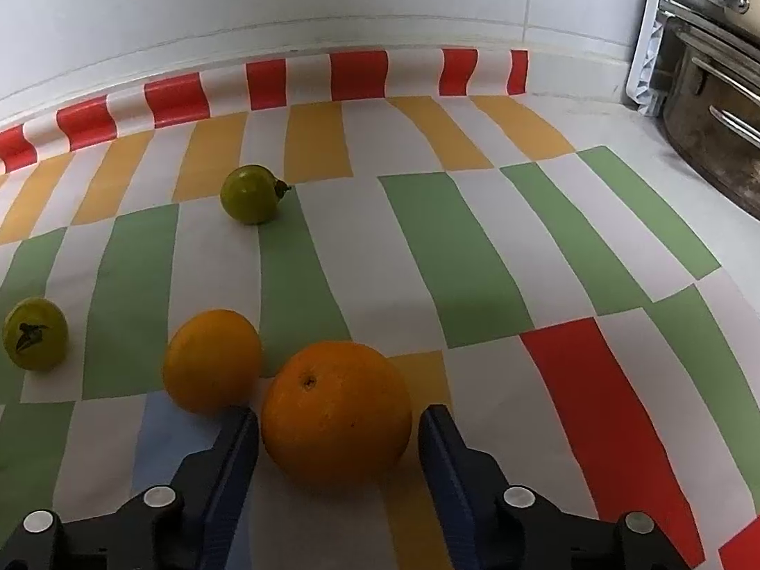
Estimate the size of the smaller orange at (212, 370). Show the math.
Physical span ≈ 3.3 cm
Endpoints: (212, 309), (212, 415)
Apparent span = 415 - 309 = 106 px
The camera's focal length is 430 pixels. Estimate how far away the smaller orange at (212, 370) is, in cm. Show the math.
Depth = focal length · physical span / apparent span = 430 · 3.3 / 106 = 13.4 cm
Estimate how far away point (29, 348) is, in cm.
13.4
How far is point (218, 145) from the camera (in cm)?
26.0
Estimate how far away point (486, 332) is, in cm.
15.6
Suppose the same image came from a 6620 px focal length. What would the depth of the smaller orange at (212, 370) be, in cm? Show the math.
Depth = focal length · physical span / apparent span = 6620 · 3.3 / 106 = 206.1 cm
